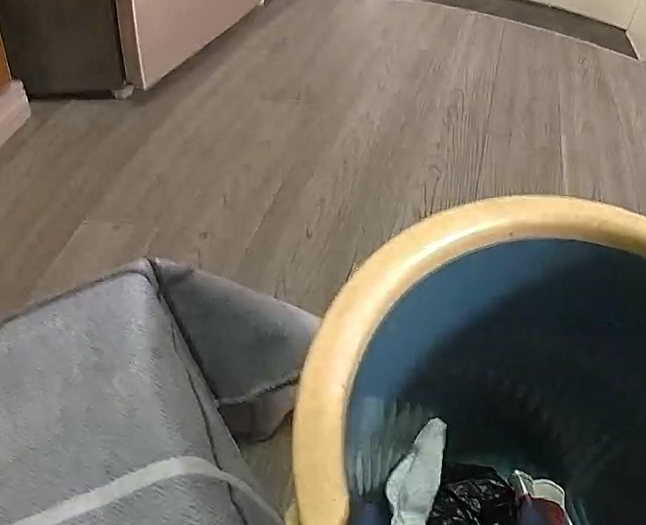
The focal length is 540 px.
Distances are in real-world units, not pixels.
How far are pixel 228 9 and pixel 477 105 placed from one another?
0.53 m

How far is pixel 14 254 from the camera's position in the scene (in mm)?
622

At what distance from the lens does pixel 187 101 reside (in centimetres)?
84.7

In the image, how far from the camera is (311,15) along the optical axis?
3.671ft

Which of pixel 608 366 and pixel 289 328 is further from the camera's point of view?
pixel 289 328

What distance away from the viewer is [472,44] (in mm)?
1042

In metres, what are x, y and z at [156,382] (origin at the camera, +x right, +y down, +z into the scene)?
(-0.071, 0.046, 0.215)

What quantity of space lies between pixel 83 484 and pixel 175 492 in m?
0.04

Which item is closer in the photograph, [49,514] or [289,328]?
[49,514]

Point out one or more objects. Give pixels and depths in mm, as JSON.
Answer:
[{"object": "grey cloth-covered block", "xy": [88, 446], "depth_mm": 198}]

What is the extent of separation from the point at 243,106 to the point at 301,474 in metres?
0.75

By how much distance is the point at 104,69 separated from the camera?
82.9 centimetres

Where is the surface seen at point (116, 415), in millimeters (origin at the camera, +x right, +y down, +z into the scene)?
(-87, 57, 206)

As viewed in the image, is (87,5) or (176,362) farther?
(87,5)

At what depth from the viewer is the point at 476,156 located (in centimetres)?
74.0

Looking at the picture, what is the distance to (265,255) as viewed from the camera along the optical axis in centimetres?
59.6

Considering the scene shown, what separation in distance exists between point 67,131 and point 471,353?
0.80 m

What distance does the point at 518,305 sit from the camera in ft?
0.86
